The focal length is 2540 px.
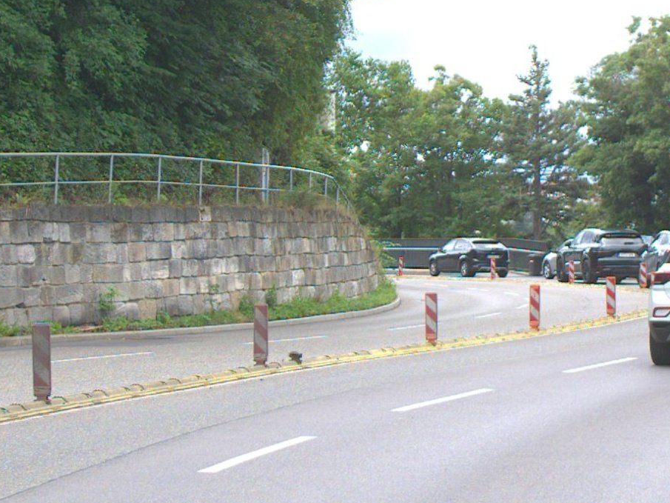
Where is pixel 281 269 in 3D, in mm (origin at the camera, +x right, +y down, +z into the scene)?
(-965, 315, 46000)

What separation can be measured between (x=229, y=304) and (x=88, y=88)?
4.44 metres

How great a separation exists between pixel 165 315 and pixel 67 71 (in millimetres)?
4159

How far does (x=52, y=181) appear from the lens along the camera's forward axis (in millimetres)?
40311

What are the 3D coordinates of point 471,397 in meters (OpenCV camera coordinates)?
(1.26, 1.34, 23.49)

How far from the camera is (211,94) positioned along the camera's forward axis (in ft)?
152

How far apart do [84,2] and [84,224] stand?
4.80 meters

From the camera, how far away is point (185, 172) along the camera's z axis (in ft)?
151

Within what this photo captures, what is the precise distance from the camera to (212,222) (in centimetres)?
4251

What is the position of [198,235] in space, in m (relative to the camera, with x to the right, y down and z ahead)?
(-2.26, -0.26, 41.90)

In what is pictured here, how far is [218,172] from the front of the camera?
48081 millimetres

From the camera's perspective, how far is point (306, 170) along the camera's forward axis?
5638cm

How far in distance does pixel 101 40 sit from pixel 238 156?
830cm

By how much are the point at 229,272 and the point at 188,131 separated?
377 centimetres

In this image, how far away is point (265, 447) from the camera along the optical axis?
18.1 metres

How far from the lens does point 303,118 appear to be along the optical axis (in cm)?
5213

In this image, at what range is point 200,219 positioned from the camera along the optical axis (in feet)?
138
